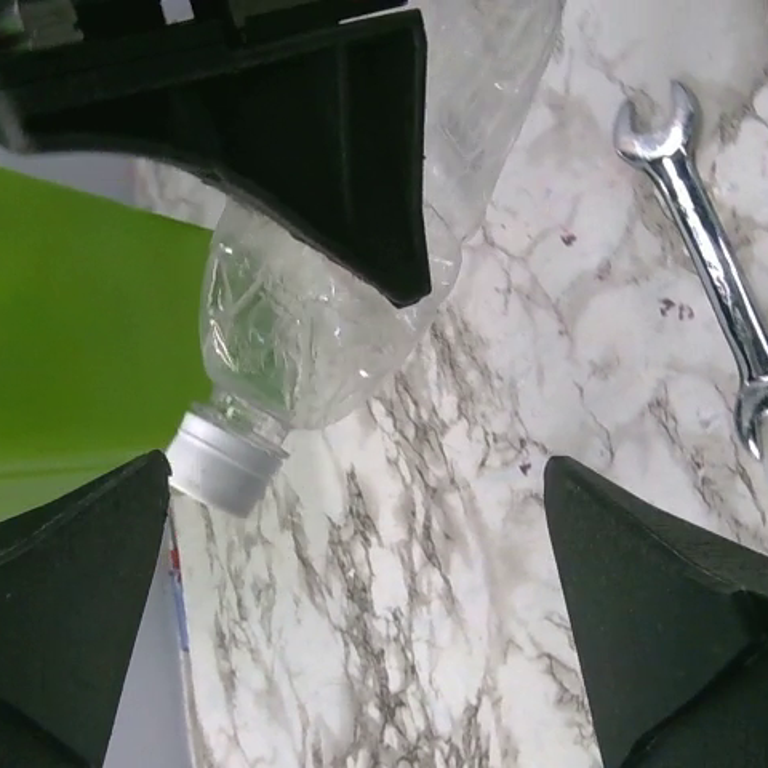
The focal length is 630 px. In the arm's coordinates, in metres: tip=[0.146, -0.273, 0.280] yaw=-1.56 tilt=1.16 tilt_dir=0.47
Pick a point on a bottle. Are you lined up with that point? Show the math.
Bottle: pixel (303, 340)
Going straight down, the gripper lands at: (720, 458)
Gap right in the picture ≈ -0.036 m
Gap up in the picture ≈ 0.037 m
Picture right, in the arm's axes = (cos(yaw), sin(yaw)) = (cos(-1.56), sin(-1.56)) = (0.011, -1.000)
Picture up, in the arm's axes = (-sin(yaw), cos(yaw)) = (1.000, 0.011)
Move = gap right * picture right + gap up * picture up = -0.036 * (0.011, -1.000) + 0.037 * (1.000, 0.011) = (0.037, 0.036) m
Goal = tip + move = (0.146, -0.273) + (0.037, 0.036) = (0.183, -0.237) m
Distance to move = sqrt(0.037^2 + 0.036^2) = 0.052 m
Lined up (within 0.02 m)? 0.052 >= 0.02, so no
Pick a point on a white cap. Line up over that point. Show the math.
White cap: pixel (224, 471)
Going straight down, the gripper lands at: (720, 458)
Gap right in the picture ≈ -0.044 m
Gap up in the picture ≈ -0.001 m
Picture right, in the arm's axes = (cos(yaw), sin(yaw)) = (cos(-1.56), sin(-1.56)) = (0.011, -1.000)
Picture up, in the arm's axes = (-sin(yaw), cos(yaw)) = (1.000, 0.011)
Move = gap right * picture right + gap up * picture up = -0.044 * (0.011, -1.000) + (-0.001) * (1.000, 0.011) = (-0.001, 0.044) m
Goal = tip + move = (0.146, -0.273) + (-0.001, 0.044) = (0.145, -0.229) m
Distance to move = sqrt((-0.001)^2 + 0.044^2) = 0.044 m
Lined up before the move (within 0.02 m)? 0.044 >= 0.02, so no
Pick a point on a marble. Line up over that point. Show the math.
Marble: pixel (376, 623)
Going straight down, the gripper lands at: (720, 458)
Gap right in the picture ≈ -0.267 m
Gap up in the picture ≈ -0.137 m
Picture right, in the arm's axes = (cos(yaw), sin(yaw)) = (cos(-1.56), sin(-1.56)) = (0.011, -1.000)
Picture up, in the arm's axes = (-sin(yaw), cos(yaw)) = (1.000, 0.011)
Move = gap right * picture right + gap up * picture up = -0.267 * (0.011, -1.000) + (-0.137) * (1.000, 0.011) = (-0.140, 0.265) m
Goal = tip + move = (0.146, -0.273) + (-0.140, 0.265) = (0.006, -0.008) m
Distance to move = sqrt((-0.140)^2 + 0.265^2) = 0.300 m
Lined up before the move (within 0.02 m)? 0.300 >= 0.02, so no
